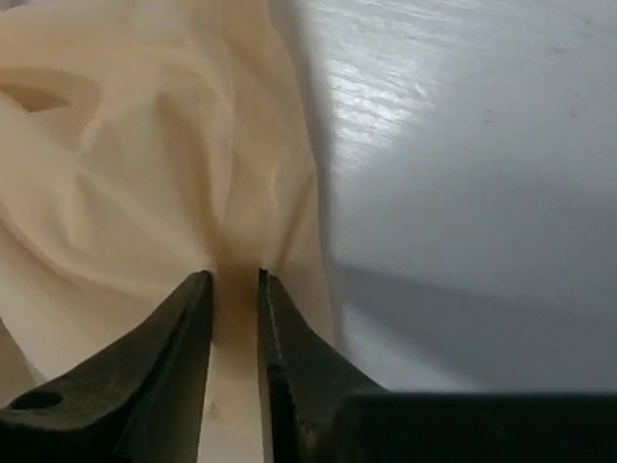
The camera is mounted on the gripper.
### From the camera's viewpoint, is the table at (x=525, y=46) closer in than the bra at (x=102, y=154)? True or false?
true

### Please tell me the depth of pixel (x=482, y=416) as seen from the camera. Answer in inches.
1.4 inches

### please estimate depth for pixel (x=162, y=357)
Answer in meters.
0.093 meters

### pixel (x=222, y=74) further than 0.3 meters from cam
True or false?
false

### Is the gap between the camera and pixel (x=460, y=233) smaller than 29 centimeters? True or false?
true

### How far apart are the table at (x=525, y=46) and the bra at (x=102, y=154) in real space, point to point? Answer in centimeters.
9.6 centimeters

